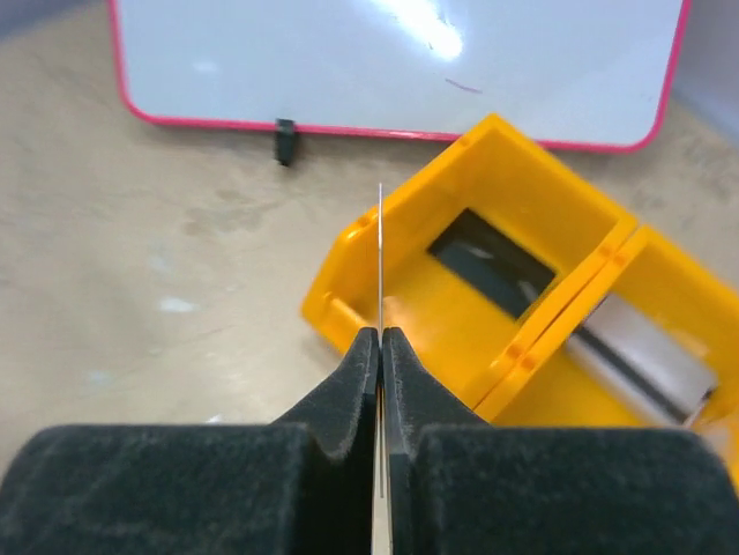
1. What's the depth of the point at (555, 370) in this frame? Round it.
About 33 centimetres.
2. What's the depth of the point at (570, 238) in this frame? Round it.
About 34 centimetres.
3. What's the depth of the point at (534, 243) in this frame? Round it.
About 37 centimetres.
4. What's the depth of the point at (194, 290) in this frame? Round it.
About 36 centimetres.
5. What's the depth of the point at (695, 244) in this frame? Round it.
About 39 centimetres.
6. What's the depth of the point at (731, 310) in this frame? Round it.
About 28 centimetres.
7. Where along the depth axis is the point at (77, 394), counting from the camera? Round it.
I'd say 32 centimetres.
